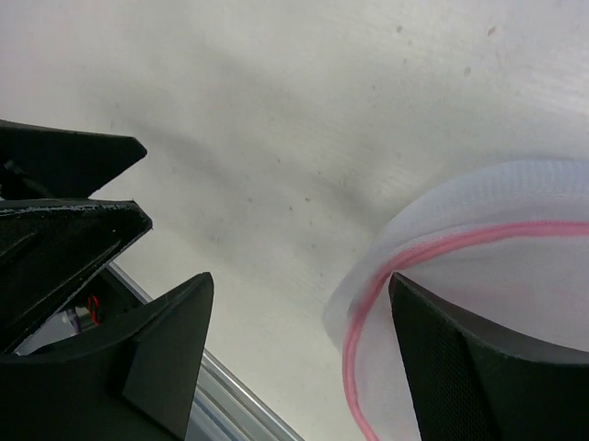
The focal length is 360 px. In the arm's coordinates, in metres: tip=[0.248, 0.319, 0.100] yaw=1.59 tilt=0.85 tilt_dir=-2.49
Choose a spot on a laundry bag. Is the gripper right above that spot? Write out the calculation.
Laundry bag: pixel (495, 241)
Going straight down, the gripper lands at: (378, 229)
Offset right in the image ≈ 0.064 m
Offset up in the image ≈ 0.003 m
Image right, in the arm's axes = (cos(yaw), sin(yaw)) = (cos(1.59), sin(1.59)) = (-0.019, 1.000)
Image up, in the arm's axes = (-sin(yaw), cos(yaw)) = (-1.000, -0.019)
Move = offset right · image right + offset up · image up = 0.064 · (-0.019, 1.000) + 0.003 · (-1.000, -0.019) = (-0.004, 0.064) m
Target = tip + move = (0.248, 0.319) + (-0.004, 0.064) = (0.244, 0.383) m
Length of the move = √((-0.004)² + 0.064²) = 0.064 m
Lined up (within 0.02 m)? 0.064 ≥ 0.02, so no
